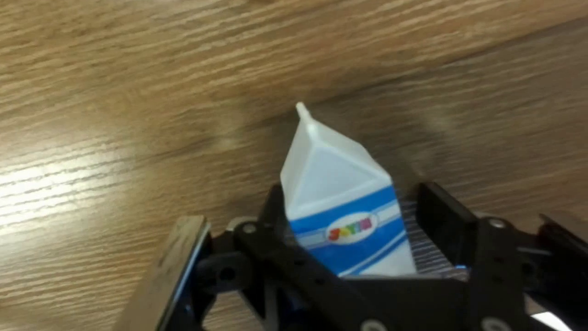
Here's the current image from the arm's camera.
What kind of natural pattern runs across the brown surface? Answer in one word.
Woodgrain
I'd like the distance from the camera to the spot at pixel column 472, row 71.
5 in
Ranking the milk box at column 349, row 230 and the spot at pixel column 92, row 214 by distance from the camera, which comes out farther?
The spot at pixel column 92, row 214
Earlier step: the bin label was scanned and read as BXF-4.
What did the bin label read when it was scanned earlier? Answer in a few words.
BXF-4
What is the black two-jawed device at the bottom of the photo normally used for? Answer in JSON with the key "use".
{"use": "gripping and picking up objects"}
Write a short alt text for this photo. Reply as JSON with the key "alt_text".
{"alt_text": "A small blue and white toy carton between the black jaws of a gripper, above a brown wooden surface"}
Estimate depth: the spot at pixel column 557, row 59.
5 in
Tell me: the spot at pixel column 37, row 275 or the spot at pixel column 71, row 137, which is nearer the camera?
The spot at pixel column 71, row 137
